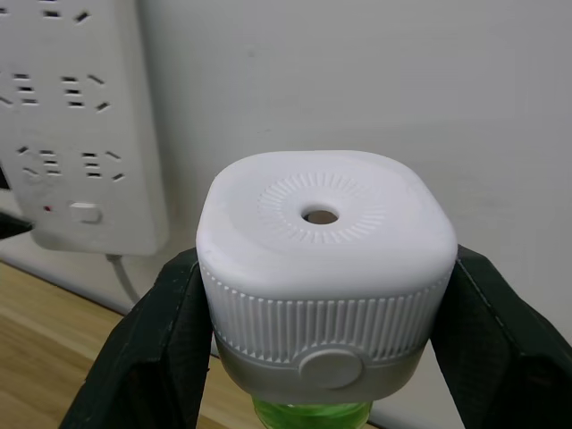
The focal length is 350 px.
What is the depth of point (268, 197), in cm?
8.5
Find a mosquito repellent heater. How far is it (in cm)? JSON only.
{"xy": [323, 269], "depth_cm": 6.4}
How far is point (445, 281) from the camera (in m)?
0.07
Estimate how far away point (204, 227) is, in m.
0.07
